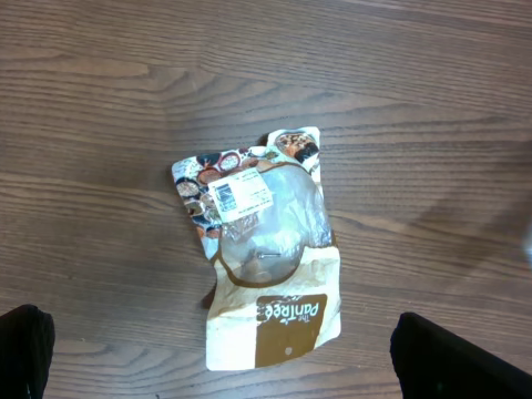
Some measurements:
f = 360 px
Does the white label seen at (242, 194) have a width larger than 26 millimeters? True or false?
True.
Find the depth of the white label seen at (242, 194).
Approx. 317 millimeters.
